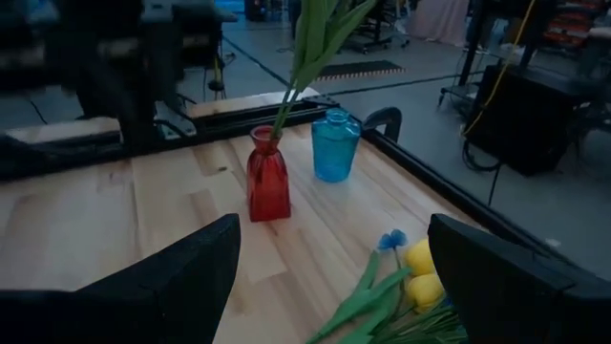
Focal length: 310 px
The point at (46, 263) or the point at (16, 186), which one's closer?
point at (46, 263)
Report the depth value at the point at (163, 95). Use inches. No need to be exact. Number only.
10
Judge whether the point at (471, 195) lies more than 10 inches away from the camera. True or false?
True
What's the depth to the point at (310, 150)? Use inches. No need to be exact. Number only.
21
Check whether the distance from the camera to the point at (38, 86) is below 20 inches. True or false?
True
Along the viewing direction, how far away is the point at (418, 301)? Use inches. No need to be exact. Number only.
11
